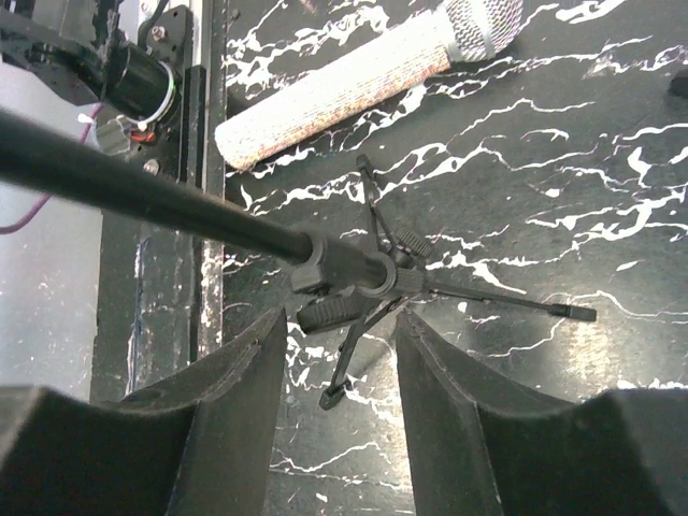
**Question:** Is the distance from the camera to the point at 391,123 greater than the distance to the point at 507,375? Write 1 for yes and 0 for no.
**Answer:** 1

**Question:** Tell me the distance from the viewpoint to the point at 435,187.
**Answer:** about 294 millimetres

**Question:** How far off is the point at 633,73 from whoever took this picture?
**Answer:** about 254 millimetres

**Question:** Distance of the point at 386,189 from the lens?
**Answer:** about 309 millimetres

**Question:** Distance of the point at 440,258 from the lens?
**Answer:** about 285 millimetres

**Question:** What's the depth of the point at 340,423 in this frame?
**Answer:** about 295 millimetres

